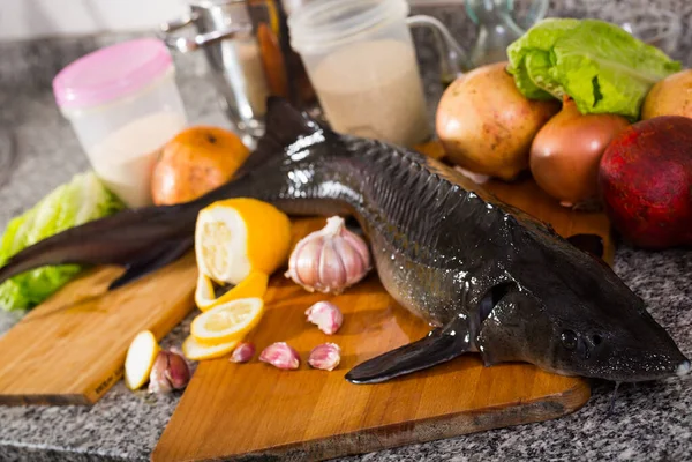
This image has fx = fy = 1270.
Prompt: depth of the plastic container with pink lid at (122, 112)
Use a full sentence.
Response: Along the camera's viewing axis, the plastic container with pink lid at (122, 112) is 122 cm out.

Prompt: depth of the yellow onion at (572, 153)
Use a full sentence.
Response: Along the camera's viewing axis, the yellow onion at (572, 153) is 99 cm out.

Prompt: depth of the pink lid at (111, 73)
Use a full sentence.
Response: Along the camera's viewing axis, the pink lid at (111, 73) is 121 cm out.

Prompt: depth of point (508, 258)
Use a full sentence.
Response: Along the camera's viewing axis, point (508, 258) is 88 cm out.

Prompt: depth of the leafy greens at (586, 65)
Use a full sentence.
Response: Along the camera's viewing axis, the leafy greens at (586, 65) is 100 cm out.

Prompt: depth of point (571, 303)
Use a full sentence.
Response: Along the camera's viewing axis, point (571, 303) is 85 cm out.

